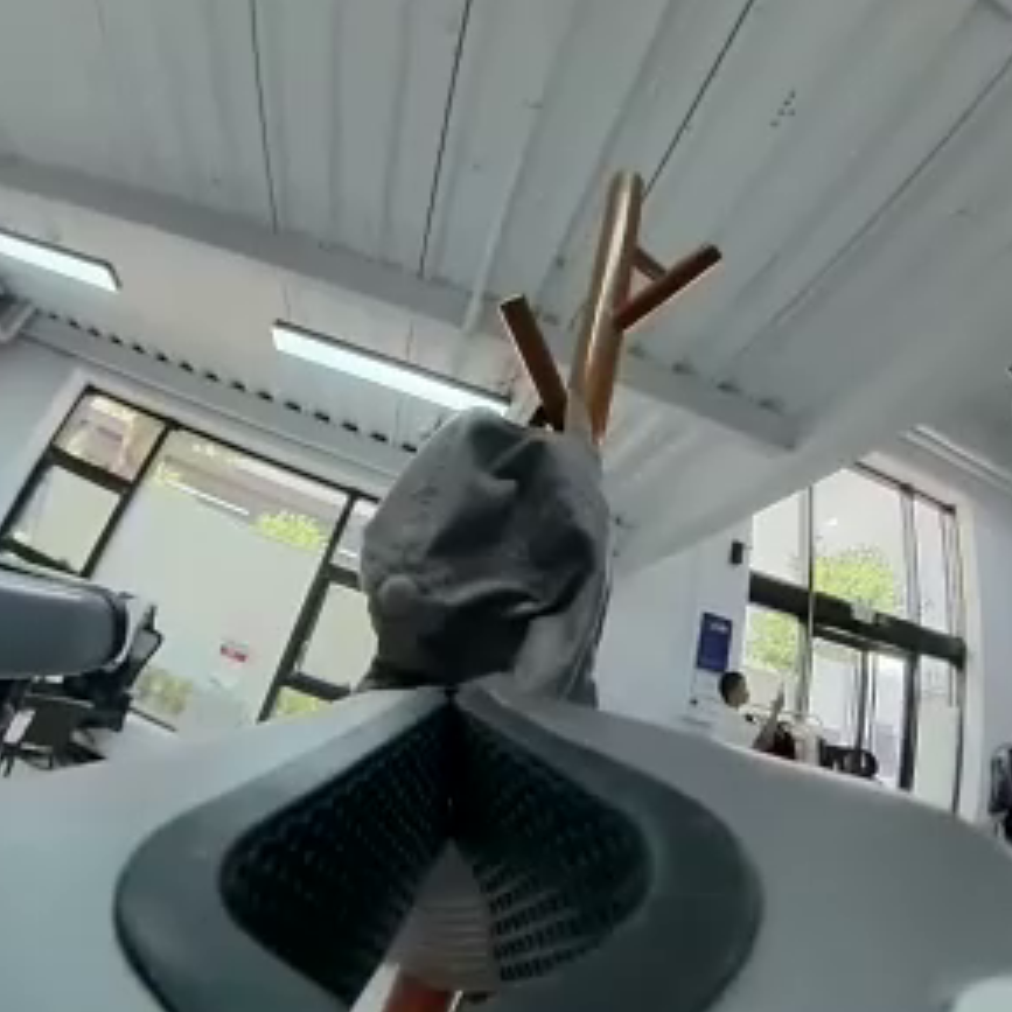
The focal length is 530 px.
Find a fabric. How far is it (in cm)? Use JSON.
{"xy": [488, 548], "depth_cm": 23.3}
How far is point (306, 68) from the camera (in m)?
1.629
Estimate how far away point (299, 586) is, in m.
3.898
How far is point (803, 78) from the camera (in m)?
1.163
